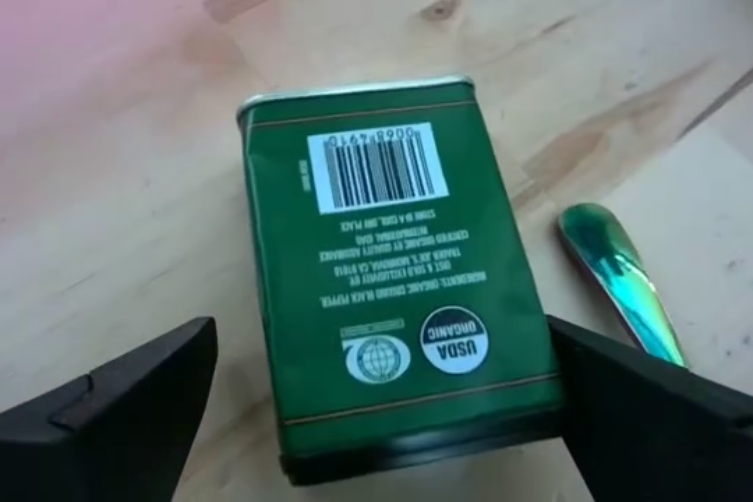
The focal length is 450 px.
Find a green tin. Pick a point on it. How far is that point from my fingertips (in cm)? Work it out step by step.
Where the fingertips would meet: at (374, 334), depth ≈ 11.0 cm
Green tin: at (414, 368), depth ≈ 8.3 cm
Ahead = object depth - fingertip depth = 8.3 - 11.0 = -2.7 cm
Right of the fingertips ≈ 0.5 cm
Down from the fingertips ≈ 0.2 cm
Distance = √(ahead² + right² + down²) = √((-2.7)² + 0.5² + 0.2²) = 2.8 cm
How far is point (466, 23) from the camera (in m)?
0.152
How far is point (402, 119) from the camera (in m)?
0.099
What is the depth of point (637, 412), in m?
0.074
